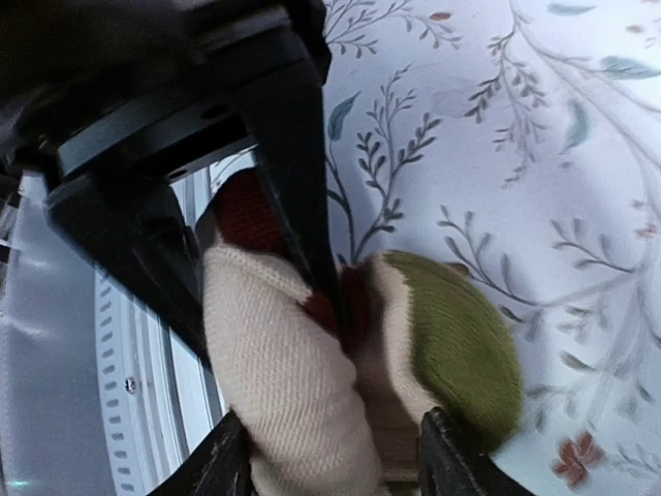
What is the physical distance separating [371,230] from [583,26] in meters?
0.142

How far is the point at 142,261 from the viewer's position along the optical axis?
8.2 centimetres

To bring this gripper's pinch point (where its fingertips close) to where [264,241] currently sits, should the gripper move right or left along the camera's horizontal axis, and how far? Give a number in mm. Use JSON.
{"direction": "left", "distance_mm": 20}

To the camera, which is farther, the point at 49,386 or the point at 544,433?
the point at 49,386

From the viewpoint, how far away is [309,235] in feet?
0.298

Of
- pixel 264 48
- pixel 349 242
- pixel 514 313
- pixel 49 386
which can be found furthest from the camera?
pixel 49 386

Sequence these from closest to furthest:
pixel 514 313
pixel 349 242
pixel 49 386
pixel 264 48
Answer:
pixel 264 48, pixel 514 313, pixel 349 242, pixel 49 386

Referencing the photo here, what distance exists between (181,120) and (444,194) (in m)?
0.093

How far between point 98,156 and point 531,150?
0.138 metres

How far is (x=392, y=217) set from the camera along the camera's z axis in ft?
0.433

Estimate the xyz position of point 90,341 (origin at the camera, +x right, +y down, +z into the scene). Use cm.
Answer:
(-17.6, 7.0, 20.9)

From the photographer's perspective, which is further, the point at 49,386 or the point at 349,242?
the point at 49,386

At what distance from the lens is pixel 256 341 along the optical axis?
84 millimetres

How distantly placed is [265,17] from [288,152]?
0.116ft

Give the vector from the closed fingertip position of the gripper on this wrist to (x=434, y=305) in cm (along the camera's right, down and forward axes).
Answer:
(2.9, -3.5, 0.7)

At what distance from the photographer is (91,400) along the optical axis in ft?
0.630

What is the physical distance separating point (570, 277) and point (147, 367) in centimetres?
20.5

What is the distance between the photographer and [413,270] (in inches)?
4.24

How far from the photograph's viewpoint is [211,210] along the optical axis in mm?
103

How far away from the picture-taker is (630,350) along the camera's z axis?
0.080m

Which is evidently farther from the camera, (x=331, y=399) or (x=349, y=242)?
(x=349, y=242)

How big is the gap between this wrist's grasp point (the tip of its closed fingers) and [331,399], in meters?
0.017

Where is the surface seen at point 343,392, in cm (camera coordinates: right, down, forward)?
(0.3, 3.8, 8.6)

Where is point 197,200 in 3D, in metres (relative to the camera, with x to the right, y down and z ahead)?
(-0.077, -0.026, 0.190)

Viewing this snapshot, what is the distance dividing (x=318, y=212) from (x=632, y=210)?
10.7 cm

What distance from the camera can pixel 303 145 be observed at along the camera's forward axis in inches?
3.23

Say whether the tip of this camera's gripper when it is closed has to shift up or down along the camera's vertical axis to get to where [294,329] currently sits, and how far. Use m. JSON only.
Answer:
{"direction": "up", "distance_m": 0.031}
